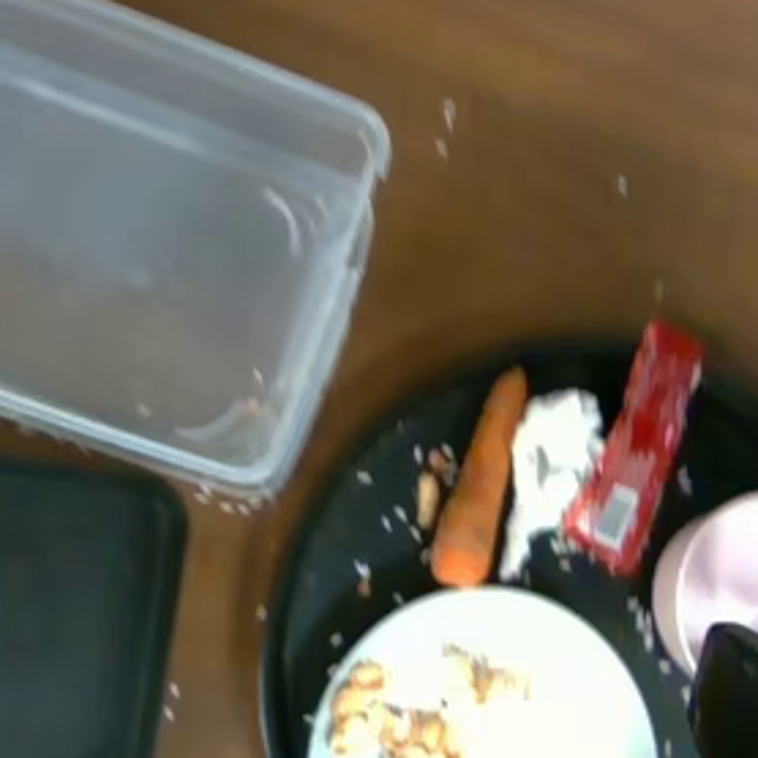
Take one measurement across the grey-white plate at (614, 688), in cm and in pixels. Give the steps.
Actual span: about 17.9 cm
Opposite edges: (314, 719), (650, 719)
Span in the image = 650 - 314 = 336 px
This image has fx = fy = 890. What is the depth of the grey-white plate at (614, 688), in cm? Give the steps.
Depth = focal length * actual span / span in the image = 890 * 17.9 / 336 = 47.4 cm
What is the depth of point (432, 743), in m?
0.459
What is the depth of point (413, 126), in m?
0.531
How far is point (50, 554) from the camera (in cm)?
45.9
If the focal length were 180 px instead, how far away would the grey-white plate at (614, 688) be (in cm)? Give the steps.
Depth = focal length * actual span / span in the image = 180 * 17.9 / 336 = 9.6 cm
